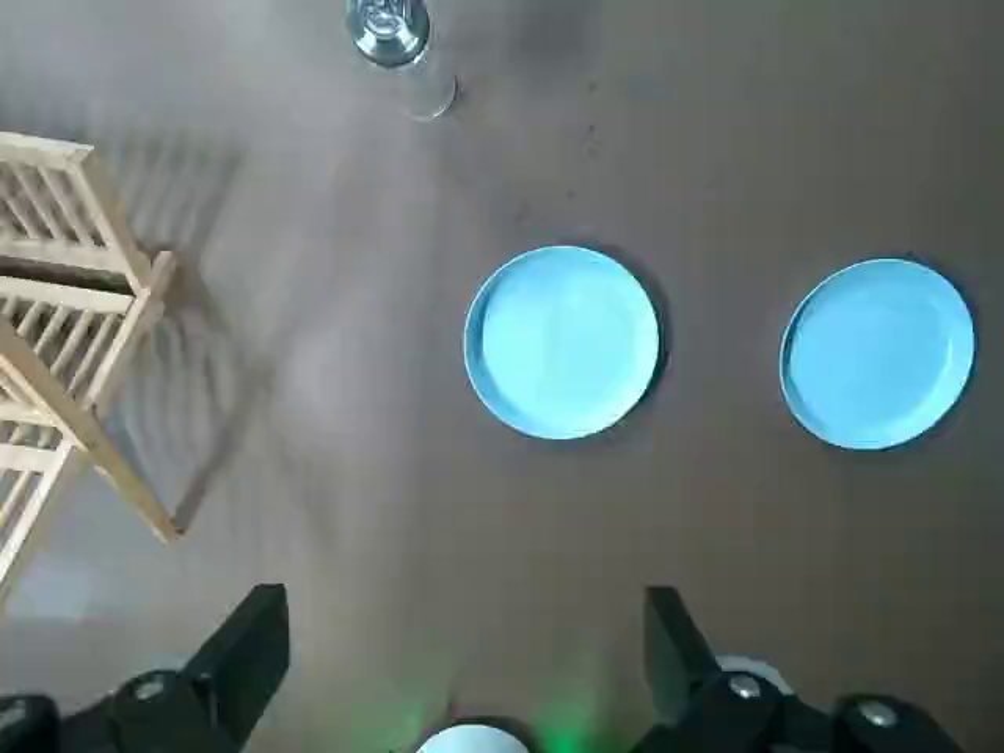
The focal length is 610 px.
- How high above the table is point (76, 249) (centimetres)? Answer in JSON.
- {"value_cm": 4.1}
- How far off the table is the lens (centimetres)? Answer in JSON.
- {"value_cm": 59.1}
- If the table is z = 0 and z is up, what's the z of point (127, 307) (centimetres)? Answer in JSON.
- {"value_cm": 4.1}
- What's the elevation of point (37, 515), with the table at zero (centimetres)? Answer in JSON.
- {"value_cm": 18.0}
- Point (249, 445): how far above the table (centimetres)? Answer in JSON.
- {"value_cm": 0.0}
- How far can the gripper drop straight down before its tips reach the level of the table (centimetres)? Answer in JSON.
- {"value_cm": 44.9}
